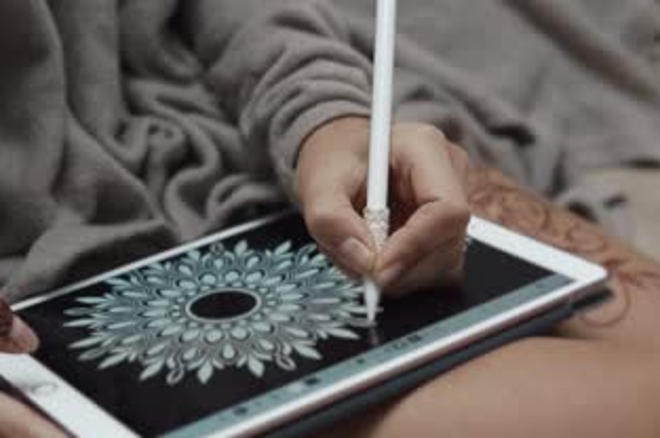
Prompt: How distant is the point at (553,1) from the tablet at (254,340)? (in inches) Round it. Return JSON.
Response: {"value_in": 15}

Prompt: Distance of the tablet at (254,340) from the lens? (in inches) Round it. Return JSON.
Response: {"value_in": 29}

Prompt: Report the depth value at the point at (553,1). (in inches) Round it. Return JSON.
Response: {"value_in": 41}

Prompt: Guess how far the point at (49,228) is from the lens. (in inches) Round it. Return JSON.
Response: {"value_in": 33}

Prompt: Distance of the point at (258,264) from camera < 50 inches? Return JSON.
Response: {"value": true}

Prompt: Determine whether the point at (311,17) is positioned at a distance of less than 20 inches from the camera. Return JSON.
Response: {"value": false}

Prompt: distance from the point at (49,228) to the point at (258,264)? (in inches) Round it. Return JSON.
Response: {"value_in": 4}

